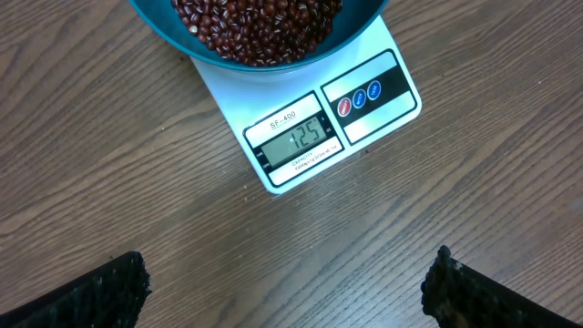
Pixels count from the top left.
viewer distance to the spot at 523,313 = 6.1 cm
straight-line distance the spot at 563,238 to the spot at 110,214 = 41.3 cm
line length the spot at 156,197 to the spot at 523,313 = 25.7 cm
the spot at 374,201 to the spot at 328,119 straight line = 8.6 cm
the spot at 328,119 z-depth = 24.4 cm
the spot at 374,201 observed depth = 26.6 cm
